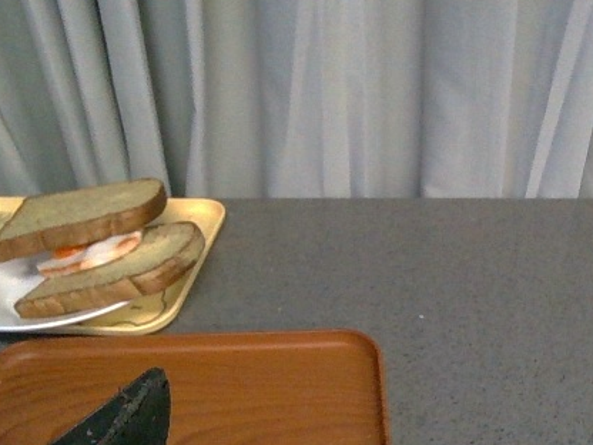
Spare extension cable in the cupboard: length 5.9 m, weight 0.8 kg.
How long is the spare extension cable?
The spare extension cable is 5.9 m long.

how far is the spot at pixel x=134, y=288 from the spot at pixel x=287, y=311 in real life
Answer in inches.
5.1 inches

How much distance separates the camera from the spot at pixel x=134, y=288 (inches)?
18.5 inches

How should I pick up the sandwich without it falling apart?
Grip it gently from above and below so the bread and filling stay together without being squashed.

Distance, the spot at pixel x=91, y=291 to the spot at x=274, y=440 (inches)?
7.7 inches

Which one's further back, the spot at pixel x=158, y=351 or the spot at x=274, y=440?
the spot at pixel x=158, y=351

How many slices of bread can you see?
Two slices

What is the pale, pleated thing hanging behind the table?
It is a light grey curtain.

